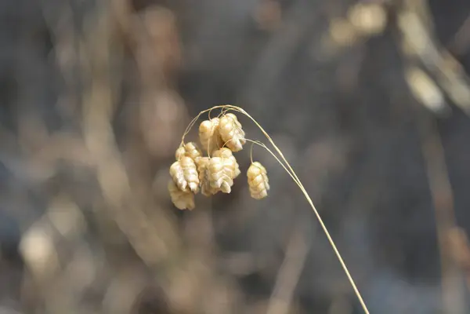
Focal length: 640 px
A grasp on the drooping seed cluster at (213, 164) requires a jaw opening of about 32 mm.
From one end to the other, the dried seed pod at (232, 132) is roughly 13 mm.
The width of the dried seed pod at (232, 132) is 8 mm.
